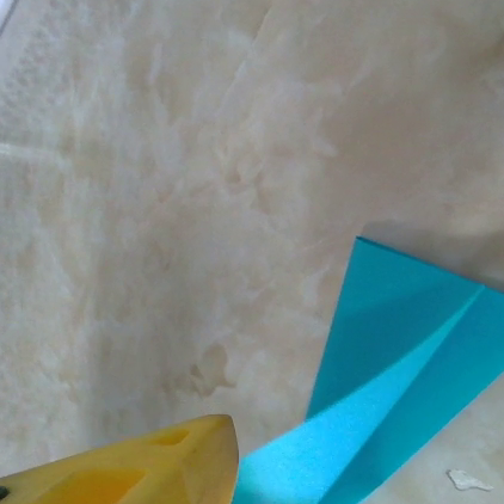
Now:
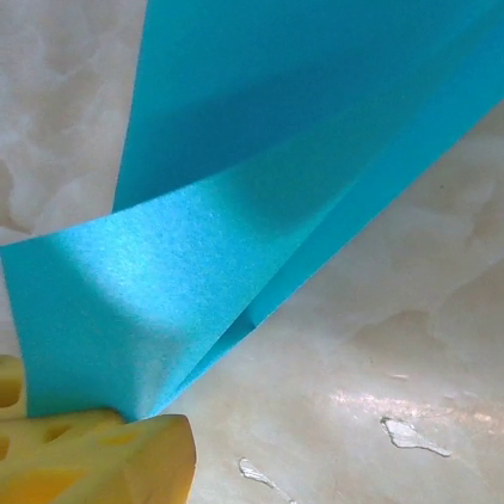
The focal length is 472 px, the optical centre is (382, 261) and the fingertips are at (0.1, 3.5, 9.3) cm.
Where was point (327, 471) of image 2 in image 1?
out of view
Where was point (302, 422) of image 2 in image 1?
[403, 486]
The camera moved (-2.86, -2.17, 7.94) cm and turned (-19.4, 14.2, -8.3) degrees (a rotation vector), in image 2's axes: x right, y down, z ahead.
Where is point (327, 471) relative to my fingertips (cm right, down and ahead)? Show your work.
Match in image 1: out of view, so can't triangulate
Depth ≈ 12.1 cm
Right of the camera = (x - centre x) · depth / focal length = (327 - 382) · 12.1 / 472 = -1.4 cm
Down from the camera = (y - centre y) · depth / focal length = (471 - 261) · 12.1 / 472 = 5.4 cm
From the fingertips = (right, down, depth) - fingertips = (-1.4, 5.4, 12.1) - (0.1, 3.5, 9.3) = (-1.5, 1.9, 2.8) cm
If I closed now, would that point be between the fingertips? no
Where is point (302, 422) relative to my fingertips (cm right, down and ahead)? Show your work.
Match in image 1: (403, 486)
Lens distortion: small
With the camera's turn undone = (403, 486) rotated by (19.4, -14.2, 8.3) degrees = (268, 307)
Shift in y = 307 - 422 = -115 px
Pixels from centre = 307 - 261 = 46 px
Depth = (focal length · move down - pixels from centre · move ahead) / shift = (472 · (-2.17) - 46 · 7.94) / (-115) = (-1024.24 - 365.24) / (-115) = -1389.48 / (-115) = 12.1 cm
Right of the camera = (x - centre x) · depth / focal length = (302 - 382) · 12.1 / 472 = -2.1 cm
Down from the camera = (y - centre y) · depth / focal length = (422 - 261) · 12.1 / 472 = 4.1 cm
From the fingertips = (right, down, depth) - fingertips = (-2.1, 4.1, 12.1) - (0.1, 3.5, 9.3) = (-2.2, 0.6, 2.8) cm
If I closed now, would that point be between the fingertips? no
